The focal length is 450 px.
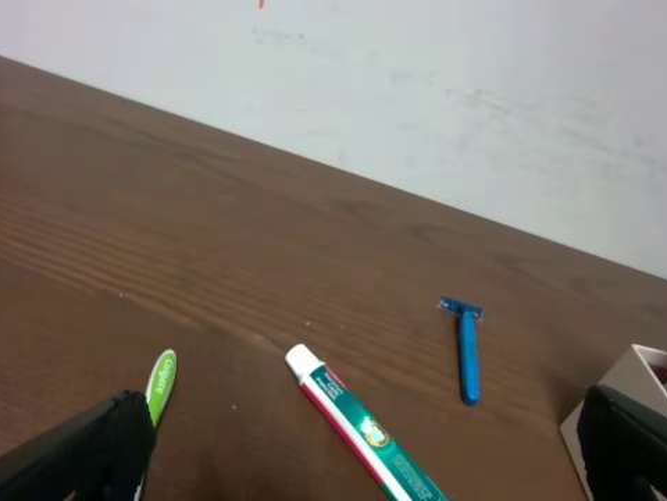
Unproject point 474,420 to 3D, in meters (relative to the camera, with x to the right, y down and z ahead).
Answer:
(0.100, 0.121, 0.315)

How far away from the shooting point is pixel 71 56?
0.603 metres

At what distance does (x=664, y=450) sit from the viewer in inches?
2.50

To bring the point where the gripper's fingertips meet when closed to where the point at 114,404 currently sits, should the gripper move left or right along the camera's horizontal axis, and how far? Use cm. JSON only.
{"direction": "left", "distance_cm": 4.7}

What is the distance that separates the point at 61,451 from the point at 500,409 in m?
0.317

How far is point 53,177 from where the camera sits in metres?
0.426

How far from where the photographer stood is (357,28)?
0.519 meters

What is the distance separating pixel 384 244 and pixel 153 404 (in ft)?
0.958

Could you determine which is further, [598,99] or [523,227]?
[523,227]

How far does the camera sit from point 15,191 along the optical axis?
39.4 centimetres

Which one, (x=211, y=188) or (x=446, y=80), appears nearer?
(x=211, y=188)

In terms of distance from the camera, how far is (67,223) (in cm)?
37.7

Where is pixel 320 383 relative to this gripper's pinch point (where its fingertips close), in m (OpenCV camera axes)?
(-0.012, 0.049, 0.187)

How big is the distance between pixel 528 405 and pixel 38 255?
0.386 m

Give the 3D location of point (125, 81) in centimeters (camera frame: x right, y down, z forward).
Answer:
(-27.4, -22.3, 60.7)

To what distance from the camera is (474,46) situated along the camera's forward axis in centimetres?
50.5

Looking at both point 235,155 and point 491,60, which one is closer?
point 491,60

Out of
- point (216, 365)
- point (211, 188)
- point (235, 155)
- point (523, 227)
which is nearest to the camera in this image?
point (216, 365)

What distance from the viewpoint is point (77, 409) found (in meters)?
0.251

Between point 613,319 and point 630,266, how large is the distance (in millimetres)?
174

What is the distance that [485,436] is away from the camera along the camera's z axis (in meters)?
0.306

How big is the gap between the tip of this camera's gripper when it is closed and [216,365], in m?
0.223

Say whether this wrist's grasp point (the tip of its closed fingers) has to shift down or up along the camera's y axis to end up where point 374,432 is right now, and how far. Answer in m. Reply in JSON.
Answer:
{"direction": "down", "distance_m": 0.073}

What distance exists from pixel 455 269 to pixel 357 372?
0.204 metres

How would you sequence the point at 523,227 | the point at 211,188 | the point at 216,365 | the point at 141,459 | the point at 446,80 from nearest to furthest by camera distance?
the point at 141,459, the point at 216,365, the point at 211,188, the point at 446,80, the point at 523,227

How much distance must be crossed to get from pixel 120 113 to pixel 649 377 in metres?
0.609

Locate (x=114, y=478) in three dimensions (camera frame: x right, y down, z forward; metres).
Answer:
(-0.043, 0.044, 0.089)
